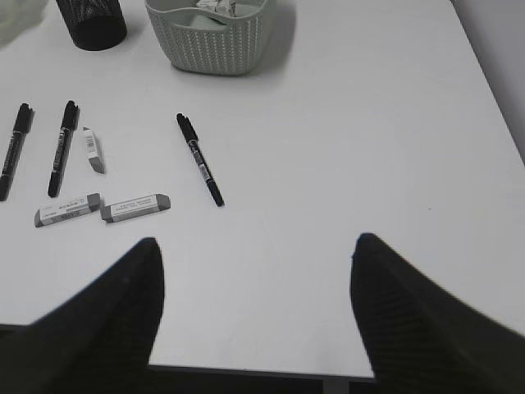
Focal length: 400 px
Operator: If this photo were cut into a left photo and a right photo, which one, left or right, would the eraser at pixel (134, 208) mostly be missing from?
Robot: right
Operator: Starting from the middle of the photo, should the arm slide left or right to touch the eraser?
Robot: left
